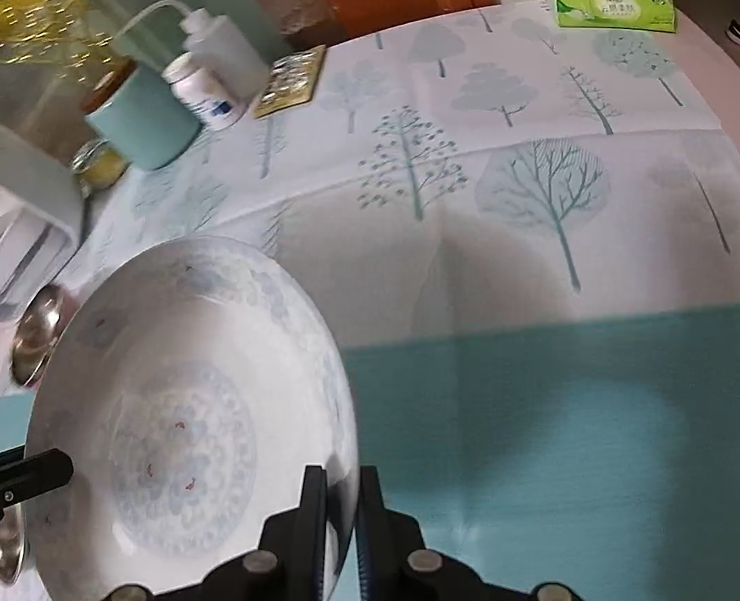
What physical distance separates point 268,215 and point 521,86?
0.807 feet

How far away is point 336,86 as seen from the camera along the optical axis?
1.310 ft

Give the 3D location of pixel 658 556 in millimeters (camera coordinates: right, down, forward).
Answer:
(157, 125, 154)

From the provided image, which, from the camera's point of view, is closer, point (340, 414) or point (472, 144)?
point (340, 414)

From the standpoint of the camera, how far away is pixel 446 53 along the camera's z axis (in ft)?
1.201

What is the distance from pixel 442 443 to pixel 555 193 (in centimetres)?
18.0

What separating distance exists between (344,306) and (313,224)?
0.081 metres

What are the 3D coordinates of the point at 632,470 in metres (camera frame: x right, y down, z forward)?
(0.142, 0.083, 0.180)

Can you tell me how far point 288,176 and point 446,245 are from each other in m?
0.167

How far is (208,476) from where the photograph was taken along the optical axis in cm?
14.4

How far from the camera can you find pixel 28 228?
0.406 m

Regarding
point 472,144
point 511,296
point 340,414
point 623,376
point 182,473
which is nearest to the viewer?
point 340,414

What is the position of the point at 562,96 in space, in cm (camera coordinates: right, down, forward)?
(15.9, -17.3, 29.5)

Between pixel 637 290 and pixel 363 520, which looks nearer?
pixel 363 520

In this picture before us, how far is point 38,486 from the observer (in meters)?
0.132

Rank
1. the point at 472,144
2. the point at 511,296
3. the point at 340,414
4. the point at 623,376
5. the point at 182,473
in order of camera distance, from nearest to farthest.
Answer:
the point at 340,414
the point at 182,473
the point at 623,376
the point at 511,296
the point at 472,144

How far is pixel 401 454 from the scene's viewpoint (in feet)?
0.757

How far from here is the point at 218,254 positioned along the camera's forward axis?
159 millimetres

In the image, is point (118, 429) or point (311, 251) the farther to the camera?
point (311, 251)

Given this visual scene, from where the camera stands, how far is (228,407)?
0.495 ft

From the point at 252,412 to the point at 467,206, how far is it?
0.676ft

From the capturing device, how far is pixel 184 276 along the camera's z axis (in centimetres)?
16.9

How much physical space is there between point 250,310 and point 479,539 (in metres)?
0.166
